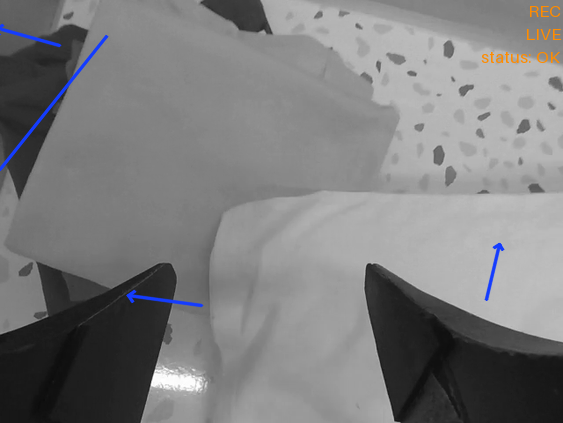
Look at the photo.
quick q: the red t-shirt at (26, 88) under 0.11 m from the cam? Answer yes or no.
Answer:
no
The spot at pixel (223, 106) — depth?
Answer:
That's 0.241 m.
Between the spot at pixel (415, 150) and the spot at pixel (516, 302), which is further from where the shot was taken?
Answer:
That's the spot at pixel (415, 150).
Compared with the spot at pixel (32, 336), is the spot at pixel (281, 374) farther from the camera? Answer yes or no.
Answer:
yes
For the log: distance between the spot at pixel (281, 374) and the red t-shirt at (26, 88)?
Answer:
My estimate is 0.284 m.
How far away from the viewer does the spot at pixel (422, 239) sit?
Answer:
The camera is 0.269 m from the spot at pixel (422, 239).
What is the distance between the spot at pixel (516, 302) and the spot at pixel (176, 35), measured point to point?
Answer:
Around 0.331 m, point to point.
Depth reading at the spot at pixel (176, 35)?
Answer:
The spot at pixel (176, 35) sits about 0.237 m away.
